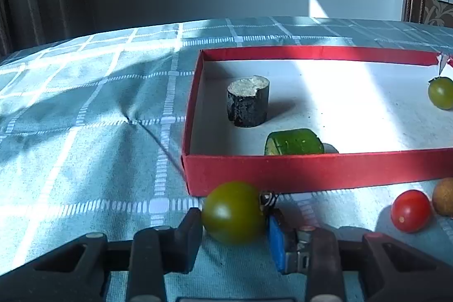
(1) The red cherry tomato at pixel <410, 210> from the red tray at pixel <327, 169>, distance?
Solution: Roughly 2.2in
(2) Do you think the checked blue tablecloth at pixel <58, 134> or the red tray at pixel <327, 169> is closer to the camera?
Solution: The red tray
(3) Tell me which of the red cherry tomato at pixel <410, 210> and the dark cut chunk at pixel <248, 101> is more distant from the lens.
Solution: The dark cut chunk
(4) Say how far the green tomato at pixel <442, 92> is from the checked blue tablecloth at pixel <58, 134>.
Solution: Roughly 15.0in
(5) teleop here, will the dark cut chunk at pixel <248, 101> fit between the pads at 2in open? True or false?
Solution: True
